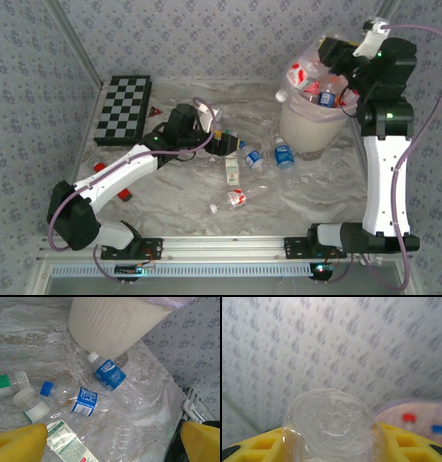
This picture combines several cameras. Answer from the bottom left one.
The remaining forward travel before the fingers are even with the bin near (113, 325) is 10.2 in.
